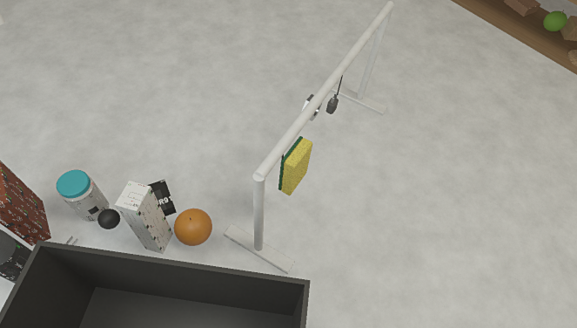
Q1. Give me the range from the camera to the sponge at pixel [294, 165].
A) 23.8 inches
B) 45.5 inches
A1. A) 23.8 inches

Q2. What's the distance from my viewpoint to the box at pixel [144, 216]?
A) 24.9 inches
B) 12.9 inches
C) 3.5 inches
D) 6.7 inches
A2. A) 24.9 inches

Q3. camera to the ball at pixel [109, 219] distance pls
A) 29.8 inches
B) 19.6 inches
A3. A) 29.8 inches

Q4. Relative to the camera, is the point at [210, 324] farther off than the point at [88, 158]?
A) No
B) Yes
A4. A) No

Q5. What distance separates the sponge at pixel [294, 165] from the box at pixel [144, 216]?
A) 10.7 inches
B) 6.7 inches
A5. A) 10.7 inches

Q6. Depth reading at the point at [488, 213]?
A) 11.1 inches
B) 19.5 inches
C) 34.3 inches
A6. C) 34.3 inches

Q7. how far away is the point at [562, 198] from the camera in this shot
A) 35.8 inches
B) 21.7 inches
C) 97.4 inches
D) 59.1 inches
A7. A) 35.8 inches

